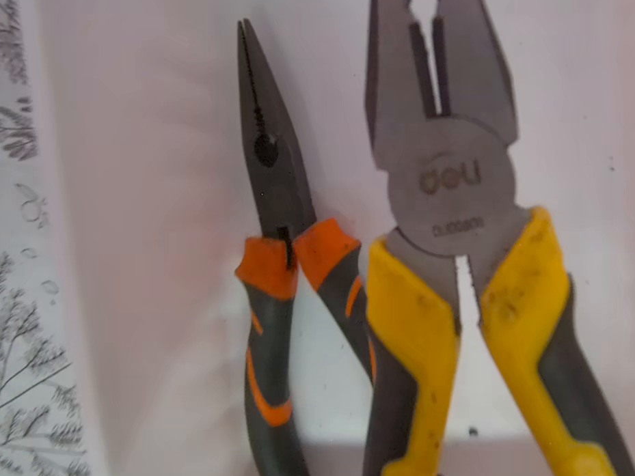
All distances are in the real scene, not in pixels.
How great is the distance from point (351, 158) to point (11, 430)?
0.176 m

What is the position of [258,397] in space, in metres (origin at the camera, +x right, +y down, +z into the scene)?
(-0.018, 0.051, 0.161)

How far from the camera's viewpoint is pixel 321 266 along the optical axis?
0.152 m

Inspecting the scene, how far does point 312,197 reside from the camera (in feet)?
0.536

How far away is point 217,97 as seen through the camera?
6.67 inches

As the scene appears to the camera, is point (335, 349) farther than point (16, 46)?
No

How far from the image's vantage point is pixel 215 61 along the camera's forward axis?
6.62 inches

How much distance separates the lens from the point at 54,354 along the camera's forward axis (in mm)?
205

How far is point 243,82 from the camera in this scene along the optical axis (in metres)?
0.156

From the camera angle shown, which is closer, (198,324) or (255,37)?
(255,37)

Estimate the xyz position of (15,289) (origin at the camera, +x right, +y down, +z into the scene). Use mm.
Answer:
(-114, 19, 208)

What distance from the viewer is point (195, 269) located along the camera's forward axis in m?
0.180

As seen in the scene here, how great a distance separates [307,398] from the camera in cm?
17.1

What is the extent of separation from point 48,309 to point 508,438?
0.592 feet

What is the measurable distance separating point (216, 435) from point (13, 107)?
13.8cm

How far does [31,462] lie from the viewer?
21.4cm

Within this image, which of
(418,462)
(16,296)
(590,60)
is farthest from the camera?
(16,296)

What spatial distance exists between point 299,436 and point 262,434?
0.67 inches

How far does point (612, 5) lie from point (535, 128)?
4.1 centimetres

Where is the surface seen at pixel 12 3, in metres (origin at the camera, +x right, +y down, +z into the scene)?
(-0.107, -0.080, 0.195)

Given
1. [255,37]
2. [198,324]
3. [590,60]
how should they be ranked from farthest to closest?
[198,324]
[255,37]
[590,60]

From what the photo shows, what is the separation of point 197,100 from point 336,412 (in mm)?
115

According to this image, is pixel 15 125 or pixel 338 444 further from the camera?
pixel 15 125
